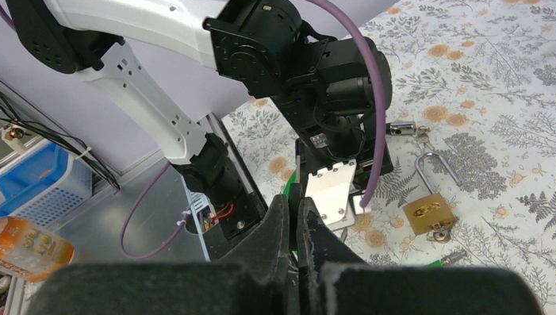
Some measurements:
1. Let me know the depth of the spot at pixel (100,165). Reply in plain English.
The spot at pixel (100,165) has a depth from the camera of 33.1in.
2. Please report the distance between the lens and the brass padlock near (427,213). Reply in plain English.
In camera coordinates, the brass padlock near (427,213) has a depth of 18.2in.
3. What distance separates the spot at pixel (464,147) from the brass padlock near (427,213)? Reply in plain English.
The real-world distance between the spot at pixel (464,147) and the brass padlock near (427,213) is approximately 5.4in.
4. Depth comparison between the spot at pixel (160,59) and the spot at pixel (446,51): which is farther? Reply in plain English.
Of the two, the spot at pixel (160,59) and the spot at pixel (446,51), the farther is the spot at pixel (160,59).
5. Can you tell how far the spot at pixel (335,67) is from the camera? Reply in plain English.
The range from the camera to the spot at pixel (335,67) is 11.8in.
